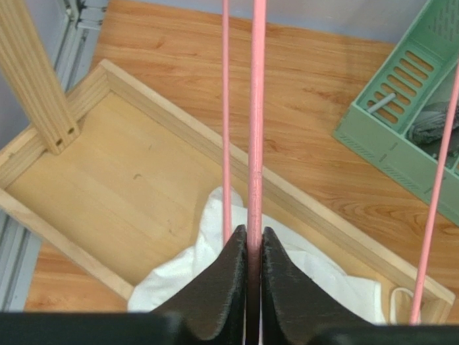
fingertips to the white garment @ <351, 290>: 43.8cm
